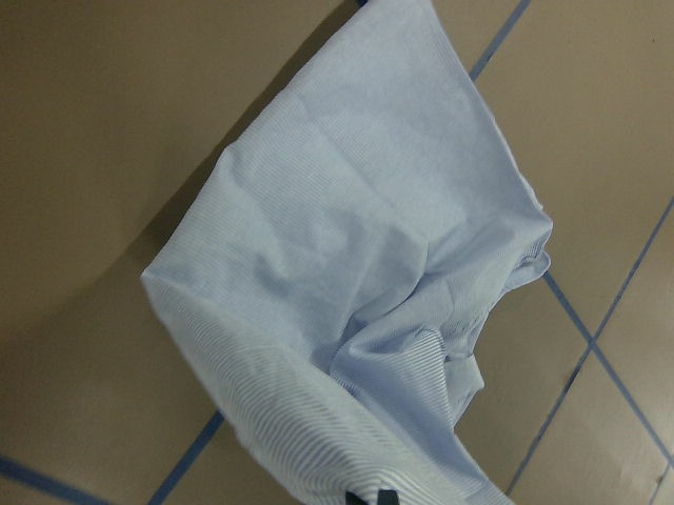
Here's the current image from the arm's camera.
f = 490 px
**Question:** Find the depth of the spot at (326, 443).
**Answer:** 19.6 centimeters

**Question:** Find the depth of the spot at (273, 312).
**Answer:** 35.3 centimeters

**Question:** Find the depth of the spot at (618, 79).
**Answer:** 58.1 centimeters

